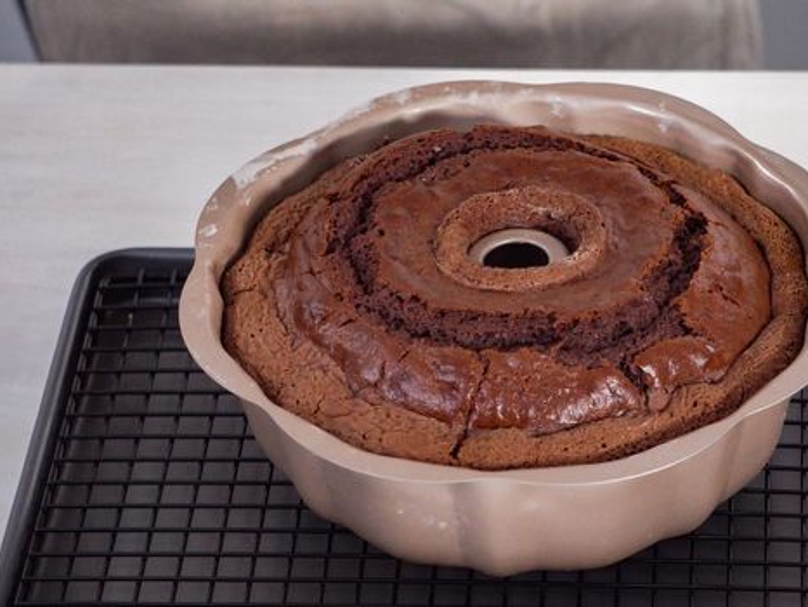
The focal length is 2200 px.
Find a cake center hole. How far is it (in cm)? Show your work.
Position in the image: (519, 248)
Endpoints: (470, 250), (567, 248)
Size in pixels = √((567 - 470)² + (250 - 248)²) = 97 px
True size ≈ 4.0 cm
Depth = focal length × true size / size in pixels = 2200 × 4.0 / 97 = 90.7 cm
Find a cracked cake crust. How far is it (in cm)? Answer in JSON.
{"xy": [514, 333], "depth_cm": 84.7}
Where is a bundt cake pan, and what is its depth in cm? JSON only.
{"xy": [533, 493], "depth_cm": 81.0}
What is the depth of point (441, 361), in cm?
84.2
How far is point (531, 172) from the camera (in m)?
0.914
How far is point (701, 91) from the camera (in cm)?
112.6
